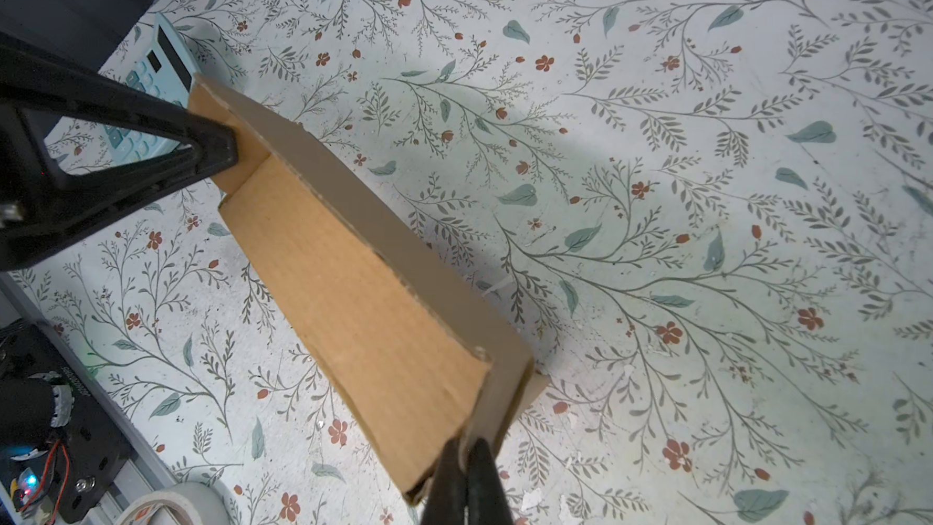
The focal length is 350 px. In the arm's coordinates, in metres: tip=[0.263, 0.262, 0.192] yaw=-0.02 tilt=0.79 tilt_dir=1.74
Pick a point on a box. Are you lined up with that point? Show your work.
Box: at (425, 360)
Going straight down, the gripper lands at: (472, 461)
Error right in the picture ≈ -0.017 m
Error up in the picture ≈ 0.025 m
Picture right, in the arm's axes = (cos(yaw), sin(yaw)) = (cos(-0.02), sin(-0.02)) = (1.000, -0.020)
Picture up, in the arm's axes = (-sin(yaw), cos(yaw)) = (0.020, 1.000)
Move = error right × picture right + error up × picture up = -0.017 × (1.000, -0.020) + 0.025 × (0.020, 1.000) = (-0.017, 0.025) m
Goal = tip + move = (0.263, 0.262) + (-0.017, 0.025) = (0.246, 0.287) m
Length of the move = √((-0.017)² + 0.025²) = 0.030 m
Lined up (within 0.02 m)? 0.030 ≥ 0.02, so no
